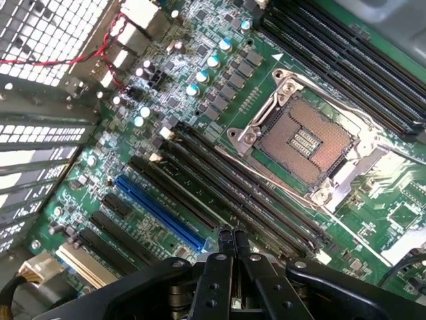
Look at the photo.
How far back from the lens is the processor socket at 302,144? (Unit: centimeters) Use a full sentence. The processor socket at 302,144 appears at a camera distance of 20.0cm.
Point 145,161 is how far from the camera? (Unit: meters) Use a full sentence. Point 145,161 has a depth from the camera of 0.220m.
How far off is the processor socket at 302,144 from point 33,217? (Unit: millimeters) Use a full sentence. From point 33,217 to the processor socket at 302,144 it is 243mm.
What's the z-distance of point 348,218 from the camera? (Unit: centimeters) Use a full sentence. The distance from the camera to point 348,218 is 20.0cm.
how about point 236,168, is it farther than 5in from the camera yes
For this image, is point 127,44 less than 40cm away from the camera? yes
